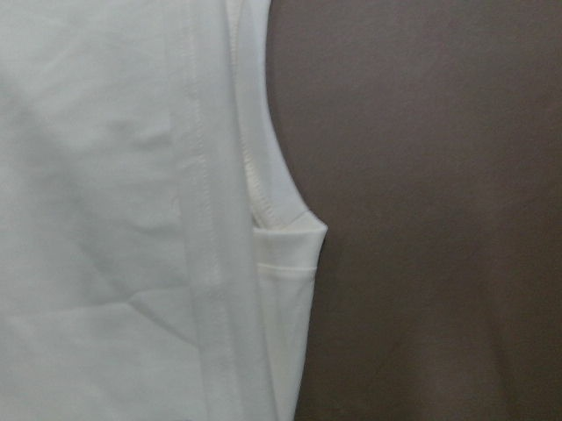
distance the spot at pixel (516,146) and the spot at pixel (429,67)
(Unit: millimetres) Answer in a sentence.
A straight line from the spot at pixel (516,146) to the spot at pixel (429,67) would be 63 millimetres long.
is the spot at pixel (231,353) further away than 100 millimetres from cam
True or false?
true
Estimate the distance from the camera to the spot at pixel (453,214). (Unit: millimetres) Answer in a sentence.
The distance between the lens and the spot at pixel (453,214) is 216 millimetres.
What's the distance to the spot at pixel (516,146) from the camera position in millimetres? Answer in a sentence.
Seen from the camera, the spot at pixel (516,146) lies at a depth of 216 millimetres.
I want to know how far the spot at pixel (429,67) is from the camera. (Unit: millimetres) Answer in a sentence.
The image puts the spot at pixel (429,67) at a depth of 225 millimetres.
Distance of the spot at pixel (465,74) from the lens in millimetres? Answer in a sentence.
In camera coordinates, the spot at pixel (465,74) has a depth of 223 millimetres.
